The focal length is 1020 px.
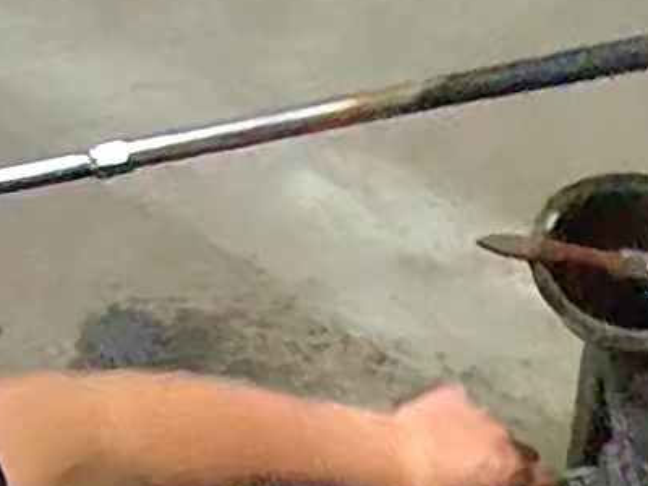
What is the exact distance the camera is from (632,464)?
0.672 metres

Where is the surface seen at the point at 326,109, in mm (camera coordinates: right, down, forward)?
(1, -75, 572)

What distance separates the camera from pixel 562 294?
2.171ft

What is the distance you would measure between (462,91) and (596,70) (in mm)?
75

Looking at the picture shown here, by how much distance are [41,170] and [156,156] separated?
6.5 cm

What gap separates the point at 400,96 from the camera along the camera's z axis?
0.550 meters

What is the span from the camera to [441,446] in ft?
1.935

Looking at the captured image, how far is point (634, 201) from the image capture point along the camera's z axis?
66.1cm

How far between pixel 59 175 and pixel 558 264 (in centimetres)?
31.9

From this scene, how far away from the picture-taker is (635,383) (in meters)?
0.663

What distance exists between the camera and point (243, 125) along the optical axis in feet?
1.911

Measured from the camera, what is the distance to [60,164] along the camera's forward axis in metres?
0.579

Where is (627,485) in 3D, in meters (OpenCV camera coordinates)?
(0.200, 0.159, 0.670)

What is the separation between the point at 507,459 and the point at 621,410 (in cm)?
11.0

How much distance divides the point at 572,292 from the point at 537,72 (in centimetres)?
18.4

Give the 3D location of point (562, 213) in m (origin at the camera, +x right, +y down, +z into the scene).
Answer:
(0.160, -0.020, 0.674)

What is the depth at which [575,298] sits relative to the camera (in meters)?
0.663

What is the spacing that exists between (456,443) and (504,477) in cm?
3.7
